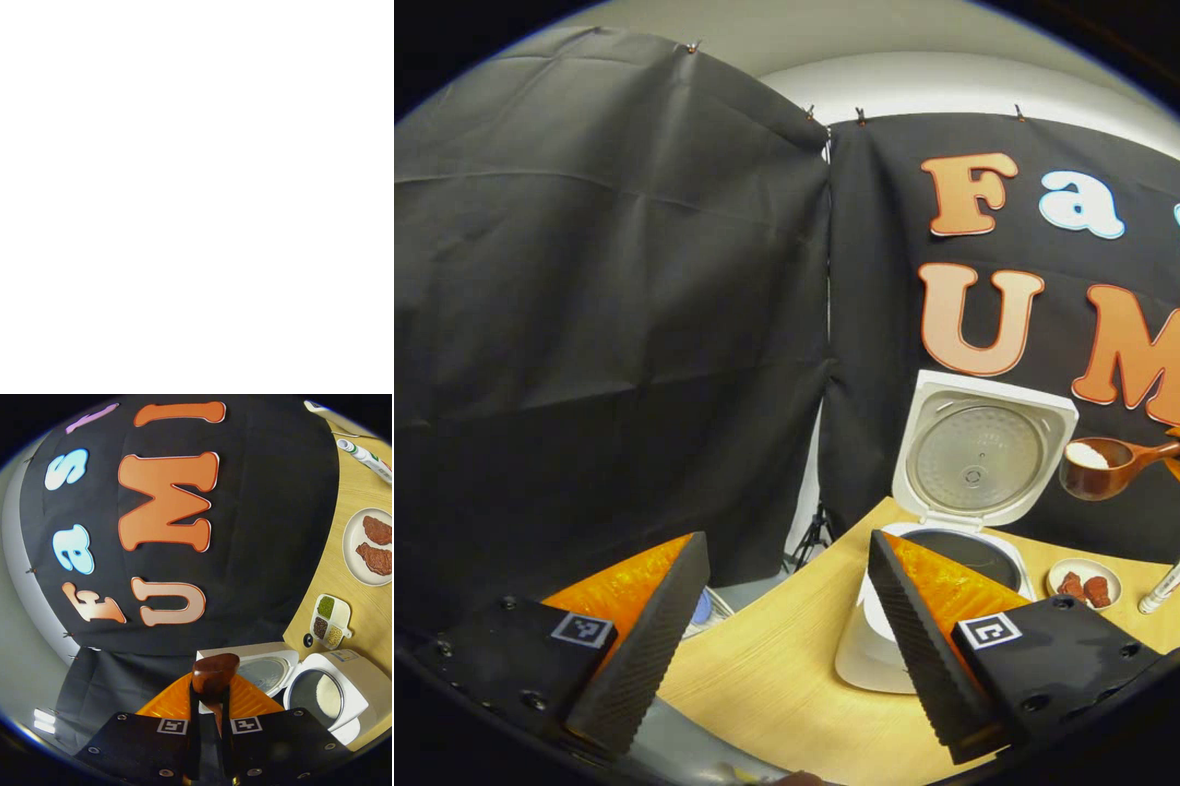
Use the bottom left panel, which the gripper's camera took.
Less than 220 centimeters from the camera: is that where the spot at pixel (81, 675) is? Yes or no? Yes.
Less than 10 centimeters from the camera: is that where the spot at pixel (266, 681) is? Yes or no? No.
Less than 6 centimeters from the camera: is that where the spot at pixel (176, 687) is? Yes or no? No.
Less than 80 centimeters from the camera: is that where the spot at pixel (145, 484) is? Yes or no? Yes.
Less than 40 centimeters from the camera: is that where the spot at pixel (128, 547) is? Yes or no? No.
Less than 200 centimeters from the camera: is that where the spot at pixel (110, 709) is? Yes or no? Yes.
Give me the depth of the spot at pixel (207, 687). 9.7 centimeters.
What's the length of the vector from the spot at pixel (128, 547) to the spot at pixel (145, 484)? 24.7 centimeters.
